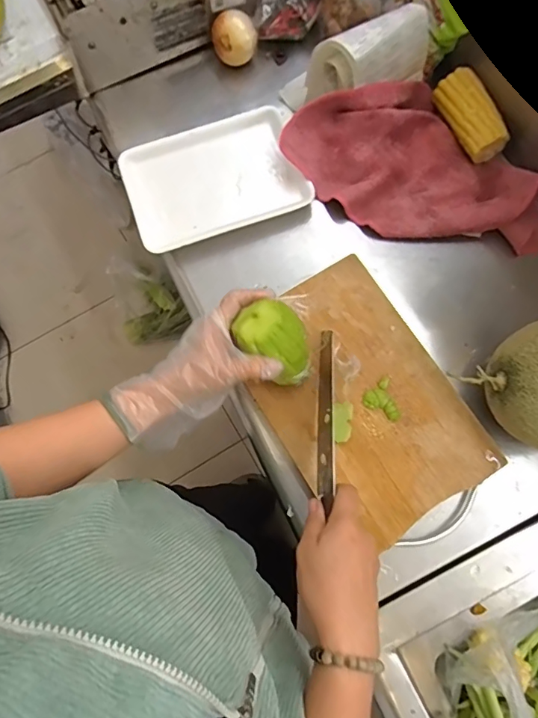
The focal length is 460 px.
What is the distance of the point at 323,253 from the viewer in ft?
1.903

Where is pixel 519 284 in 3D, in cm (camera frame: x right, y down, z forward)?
(31.3, -9.3, 57.4)

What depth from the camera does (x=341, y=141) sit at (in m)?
0.572

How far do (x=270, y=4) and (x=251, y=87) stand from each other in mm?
99

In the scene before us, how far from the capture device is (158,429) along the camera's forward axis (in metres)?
0.444

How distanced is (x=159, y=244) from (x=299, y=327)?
0.227 metres

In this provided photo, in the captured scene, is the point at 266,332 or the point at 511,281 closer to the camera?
the point at 266,332

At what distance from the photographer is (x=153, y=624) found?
245 millimetres

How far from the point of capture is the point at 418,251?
1.907 ft

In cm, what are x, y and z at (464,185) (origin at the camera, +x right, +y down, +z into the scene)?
(24.4, -21.7, 57.5)

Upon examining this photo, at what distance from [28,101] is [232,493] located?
87.7 cm

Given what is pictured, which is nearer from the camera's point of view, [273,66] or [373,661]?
[373,661]

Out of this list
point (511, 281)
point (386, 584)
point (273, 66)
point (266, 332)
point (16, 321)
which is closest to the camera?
point (266, 332)

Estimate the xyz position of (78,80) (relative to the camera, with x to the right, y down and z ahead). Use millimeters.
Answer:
(-251, -367, 607)

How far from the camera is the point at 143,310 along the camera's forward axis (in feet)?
4.607

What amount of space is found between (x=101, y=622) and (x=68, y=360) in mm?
1340

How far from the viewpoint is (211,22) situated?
61.9 cm

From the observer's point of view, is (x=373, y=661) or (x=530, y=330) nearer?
(x=373, y=661)

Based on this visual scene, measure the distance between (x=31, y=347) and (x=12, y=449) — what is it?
115.6 cm

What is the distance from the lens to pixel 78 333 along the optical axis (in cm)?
143.7

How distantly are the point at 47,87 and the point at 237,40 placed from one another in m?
0.257

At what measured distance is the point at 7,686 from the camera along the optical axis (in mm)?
172

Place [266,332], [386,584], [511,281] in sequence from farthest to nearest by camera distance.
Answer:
[511,281] > [386,584] > [266,332]
